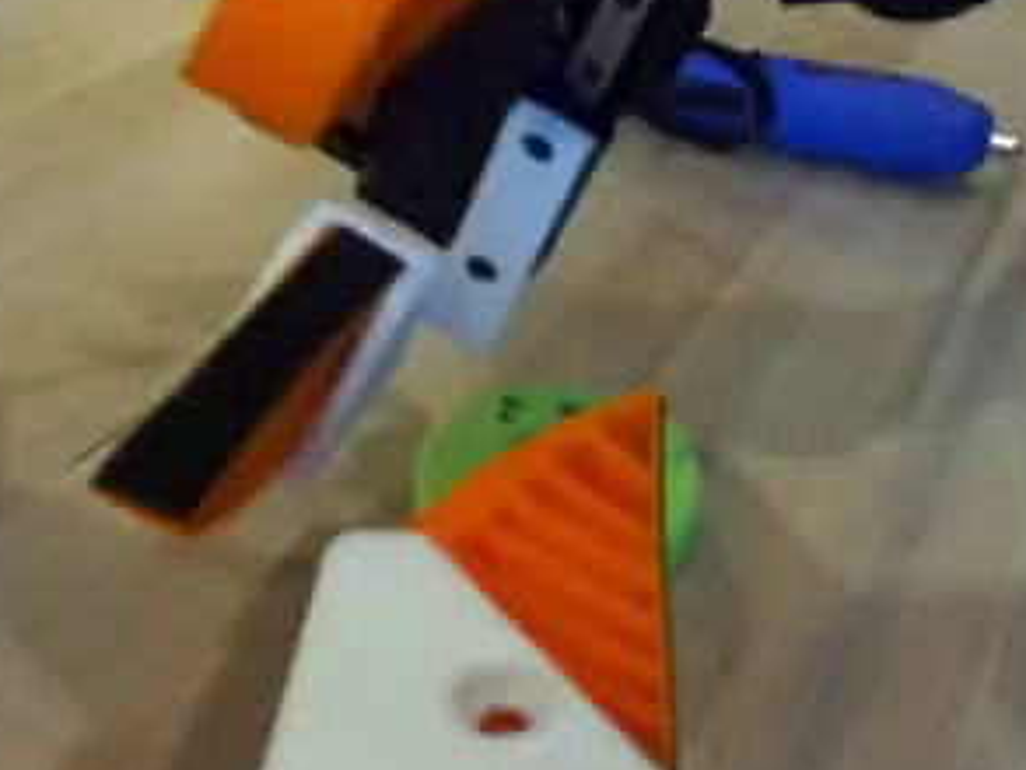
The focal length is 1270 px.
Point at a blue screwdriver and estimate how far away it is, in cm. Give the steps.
Position in the image: (880, 124)
Endpoints: (828, 163), (843, 69)
Size in pixels = sqrt((843 - 828)^2 + (163 - 69)^2) = 95 px
Actual size ≈ 4.3 cm
Distance from the camera = focal length * actual size / size in pixels = 1270 * 4.3 / 95 = 57.5 cm
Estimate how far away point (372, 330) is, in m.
0.289
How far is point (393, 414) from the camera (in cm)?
43.6
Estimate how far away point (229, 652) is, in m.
0.349
